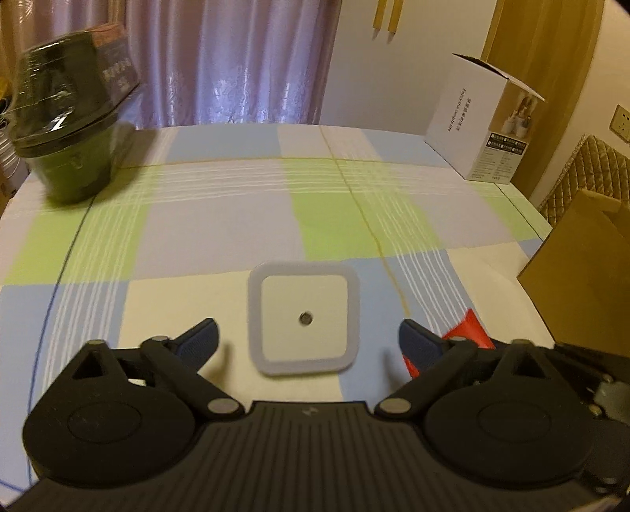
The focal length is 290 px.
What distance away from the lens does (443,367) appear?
76mm

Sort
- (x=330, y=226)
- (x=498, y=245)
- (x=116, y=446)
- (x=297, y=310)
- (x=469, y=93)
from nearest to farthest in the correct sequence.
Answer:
(x=116, y=446) < (x=297, y=310) < (x=330, y=226) < (x=498, y=245) < (x=469, y=93)

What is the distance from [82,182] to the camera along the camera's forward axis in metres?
0.227

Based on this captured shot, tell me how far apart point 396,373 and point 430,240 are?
0.156 m

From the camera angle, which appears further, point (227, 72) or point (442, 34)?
point (227, 72)

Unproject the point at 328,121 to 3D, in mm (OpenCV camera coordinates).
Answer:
(76, -552, 1165)

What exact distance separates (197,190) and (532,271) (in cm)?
36.4

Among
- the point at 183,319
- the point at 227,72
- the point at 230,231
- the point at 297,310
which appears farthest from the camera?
the point at 227,72

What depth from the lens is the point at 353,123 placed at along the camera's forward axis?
0.966m

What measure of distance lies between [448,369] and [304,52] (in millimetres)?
1294

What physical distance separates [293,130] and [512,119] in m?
0.341

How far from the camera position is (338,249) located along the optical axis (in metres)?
0.256

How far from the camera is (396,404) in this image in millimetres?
61

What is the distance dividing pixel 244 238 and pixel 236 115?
44.92 inches

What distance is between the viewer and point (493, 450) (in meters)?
0.039

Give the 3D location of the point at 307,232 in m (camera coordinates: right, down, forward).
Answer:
(-0.002, -0.017, 0.264)

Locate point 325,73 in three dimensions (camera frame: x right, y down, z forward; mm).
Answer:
(65, -766, 1097)

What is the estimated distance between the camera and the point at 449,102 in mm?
404

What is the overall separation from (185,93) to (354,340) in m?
1.243

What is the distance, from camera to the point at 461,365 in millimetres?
76

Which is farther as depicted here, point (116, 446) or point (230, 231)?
point (230, 231)

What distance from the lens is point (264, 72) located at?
1.065 metres

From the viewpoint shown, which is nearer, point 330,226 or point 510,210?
point 330,226
